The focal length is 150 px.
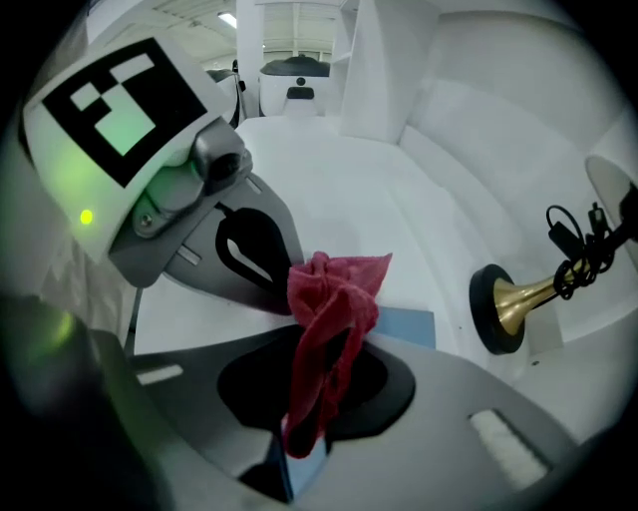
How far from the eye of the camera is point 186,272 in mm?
64

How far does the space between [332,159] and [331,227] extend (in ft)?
0.67

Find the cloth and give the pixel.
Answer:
(330, 308)

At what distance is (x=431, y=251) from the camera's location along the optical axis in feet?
0.60

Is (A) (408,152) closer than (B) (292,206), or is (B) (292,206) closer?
(B) (292,206)

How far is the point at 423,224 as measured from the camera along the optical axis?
21.1 cm

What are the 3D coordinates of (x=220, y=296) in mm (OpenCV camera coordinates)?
(-60, 27, 79)

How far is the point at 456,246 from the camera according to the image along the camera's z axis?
192mm

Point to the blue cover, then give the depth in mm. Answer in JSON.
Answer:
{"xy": [404, 325], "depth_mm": 130}

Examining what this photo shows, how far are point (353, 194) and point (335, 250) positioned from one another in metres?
0.12

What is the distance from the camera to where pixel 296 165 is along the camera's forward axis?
275mm

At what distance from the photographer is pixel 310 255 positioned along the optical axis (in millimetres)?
169

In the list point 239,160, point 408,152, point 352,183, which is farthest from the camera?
point 408,152

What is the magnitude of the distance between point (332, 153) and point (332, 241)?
0.853 ft

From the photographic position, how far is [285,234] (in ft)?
0.39

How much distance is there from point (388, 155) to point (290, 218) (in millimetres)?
395

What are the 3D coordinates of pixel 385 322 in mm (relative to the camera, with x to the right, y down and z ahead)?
(61, 68, 131)

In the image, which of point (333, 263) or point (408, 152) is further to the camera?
point (408, 152)

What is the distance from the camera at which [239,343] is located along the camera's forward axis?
6.5 cm
